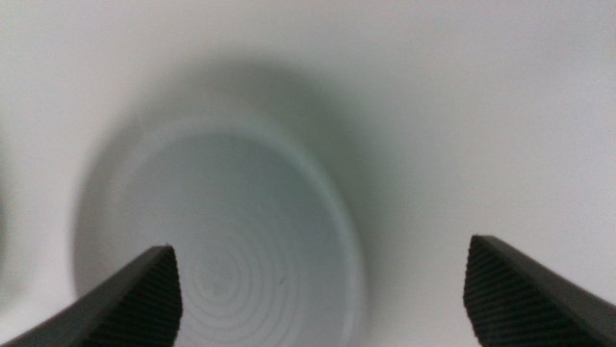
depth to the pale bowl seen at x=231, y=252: 0.234 meters
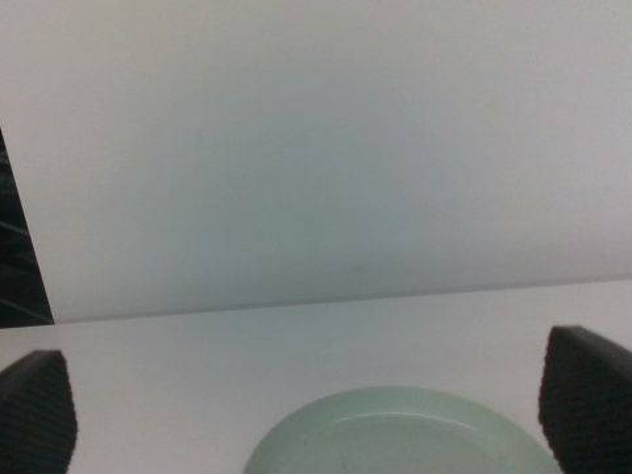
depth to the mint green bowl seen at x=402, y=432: 0.405 meters
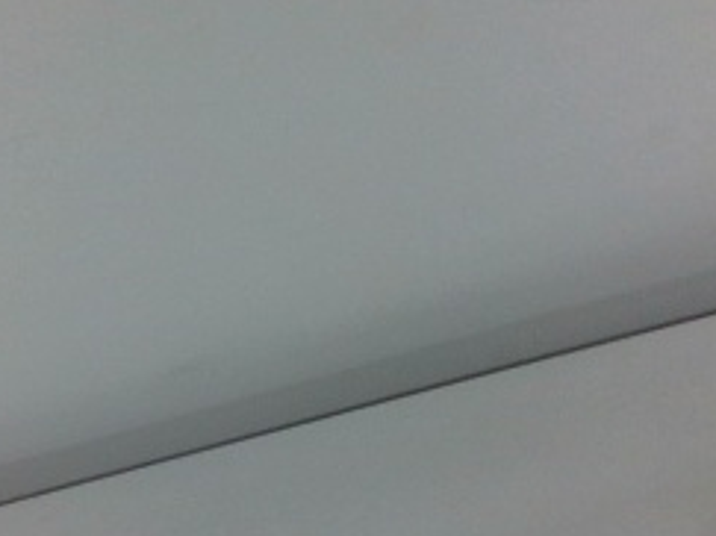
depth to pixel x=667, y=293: 0.726 meters
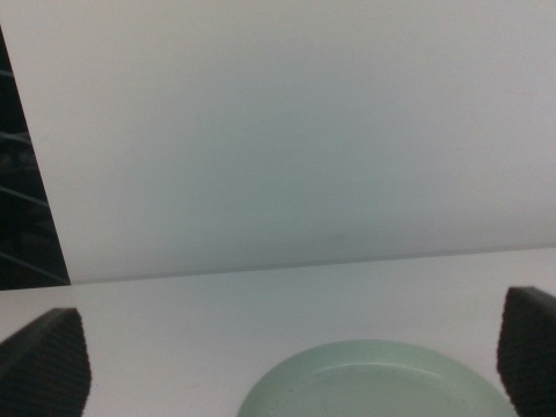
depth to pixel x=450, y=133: 0.587 meters
